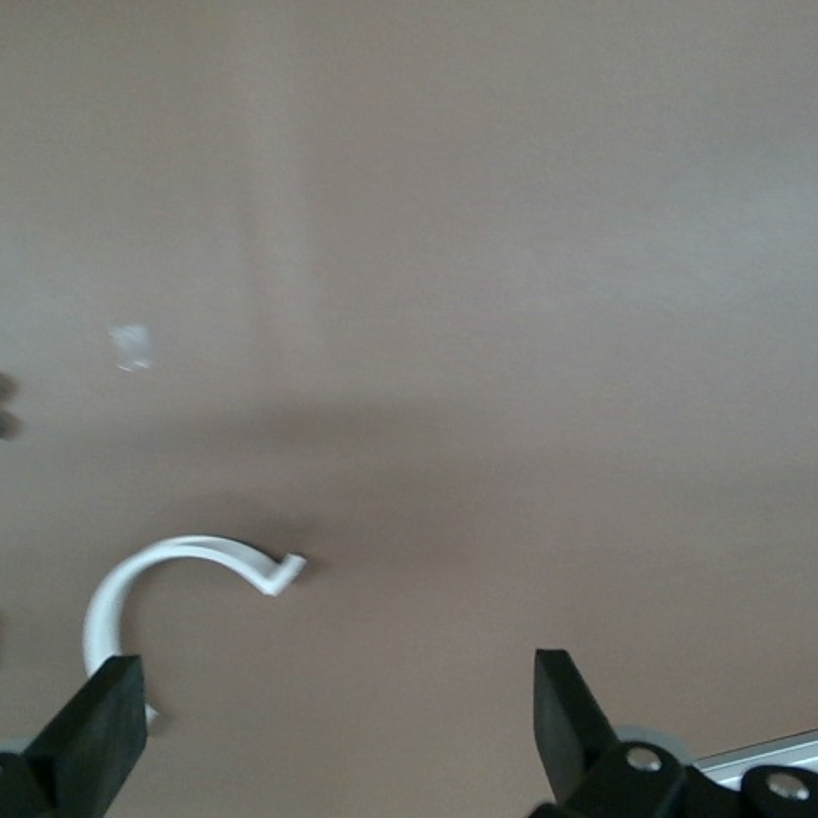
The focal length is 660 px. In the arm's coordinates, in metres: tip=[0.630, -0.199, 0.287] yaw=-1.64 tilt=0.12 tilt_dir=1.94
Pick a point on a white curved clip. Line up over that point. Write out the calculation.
White curved clip: at (270, 575)
Where the gripper would land: (415, 447)
Error right in the picture ≈ -0.101 m
Error up in the picture ≈ -0.087 m
Picture right, in the arm's axes = (cos(yaw), sin(yaw)) = (cos(-1.64), sin(-1.64)) = (-0.069, -0.998)
Picture up, in the arm's axes = (-sin(yaw), cos(yaw)) = (0.998, -0.069)
Move = error right * picture right + error up * picture up = -0.101 * (-0.069, -0.998) + (-0.087) * (0.998, -0.069) = (-0.080, 0.107) m
New position = tip + move = (0.630, -0.199) + (-0.080, 0.107) = (0.550, -0.092) m
Length of the move = sqrt((-0.080)^2 + 0.107^2) = 0.134 m
Lined up before the move (within 0.02 m)? 0.134 >= 0.02, so no
